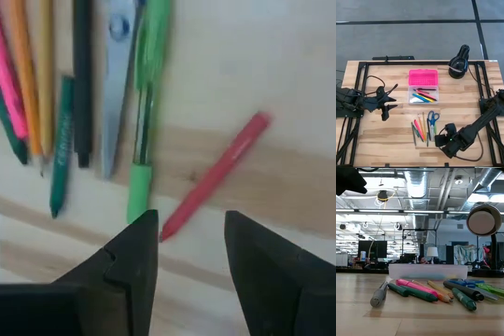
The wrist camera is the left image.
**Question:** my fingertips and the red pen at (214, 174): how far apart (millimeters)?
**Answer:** 50 millimeters

